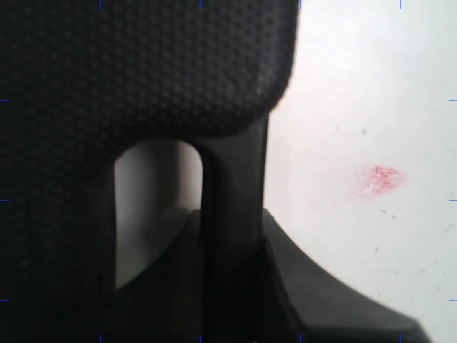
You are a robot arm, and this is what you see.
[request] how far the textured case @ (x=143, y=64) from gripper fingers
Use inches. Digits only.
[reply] 3.0
